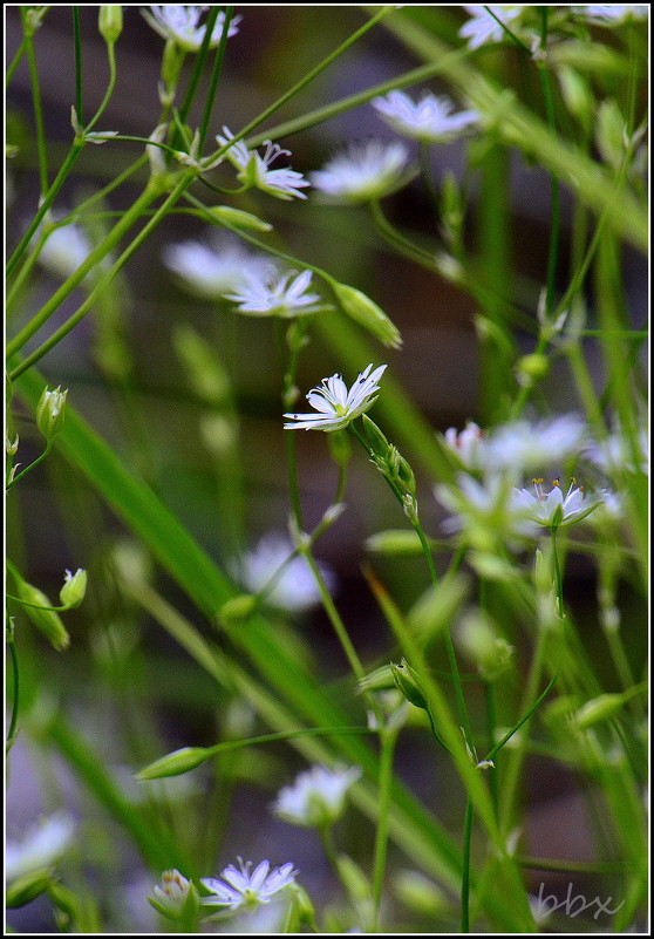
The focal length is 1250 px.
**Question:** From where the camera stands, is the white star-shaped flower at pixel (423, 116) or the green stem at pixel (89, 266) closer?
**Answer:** the green stem

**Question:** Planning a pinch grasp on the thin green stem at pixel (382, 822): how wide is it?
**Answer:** 0.1 centimeters

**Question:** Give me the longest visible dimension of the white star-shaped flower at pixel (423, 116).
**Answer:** 1.2 centimeters

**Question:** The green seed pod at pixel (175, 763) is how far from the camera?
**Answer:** 11.5 centimeters

